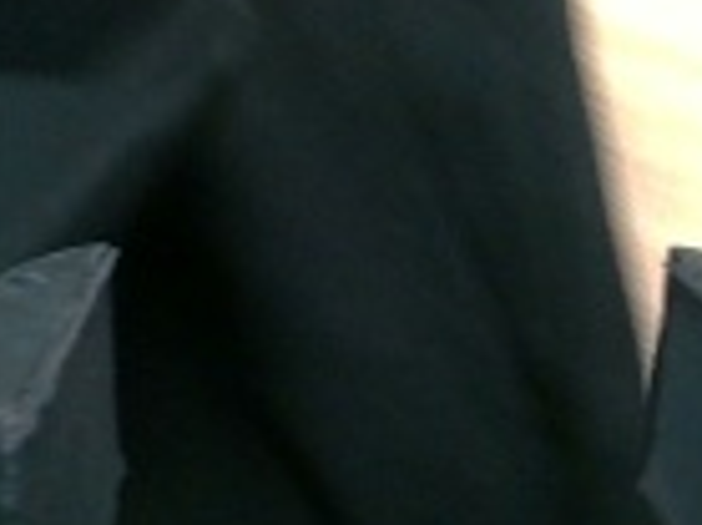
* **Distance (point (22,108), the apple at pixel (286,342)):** not in this picture
* **range to point (568,7):** 20 centimeters
* **cloth in frame:** Y
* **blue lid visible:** N
* **camera-to-point (164,305) distance:** 17 centimeters
